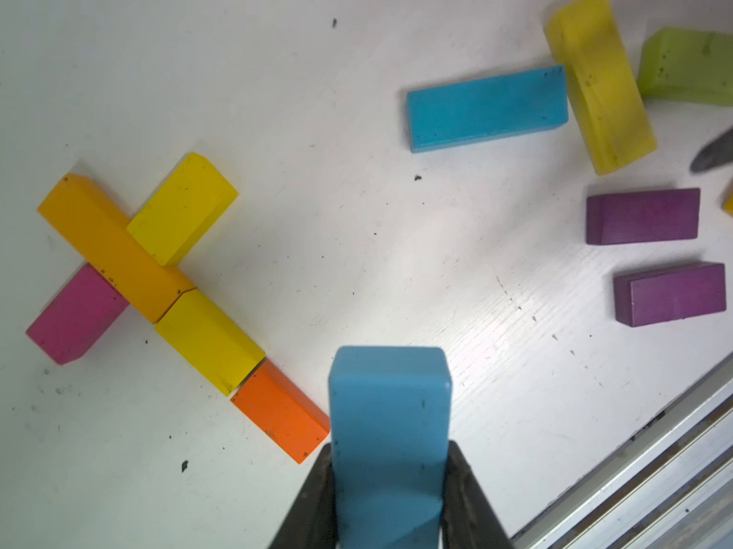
estimated depth of the blue block near (387,430): 3.0 inches
the spare blocks breadth: 1.1 inches
the spare blocks z-depth: 7.4 inches
